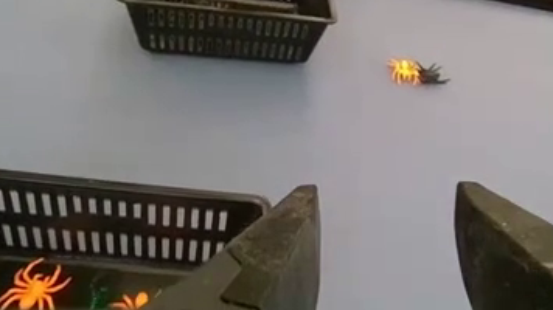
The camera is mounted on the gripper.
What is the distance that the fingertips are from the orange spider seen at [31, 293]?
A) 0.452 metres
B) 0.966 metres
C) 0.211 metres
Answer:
C
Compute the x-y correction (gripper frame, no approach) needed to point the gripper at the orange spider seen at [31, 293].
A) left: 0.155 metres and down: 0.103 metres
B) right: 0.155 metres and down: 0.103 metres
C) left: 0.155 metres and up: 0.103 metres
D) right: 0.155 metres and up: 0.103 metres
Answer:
A
